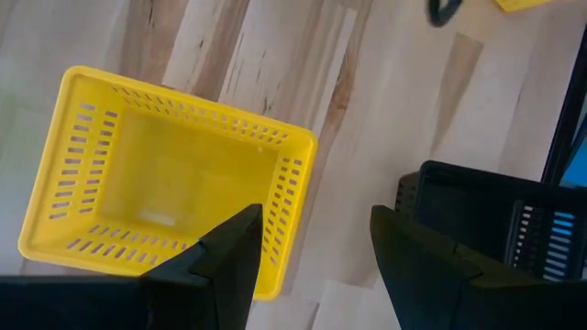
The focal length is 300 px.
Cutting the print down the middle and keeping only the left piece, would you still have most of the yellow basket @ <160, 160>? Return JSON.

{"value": "yes"}

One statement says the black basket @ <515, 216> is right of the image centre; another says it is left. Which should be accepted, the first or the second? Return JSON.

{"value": "the first"}

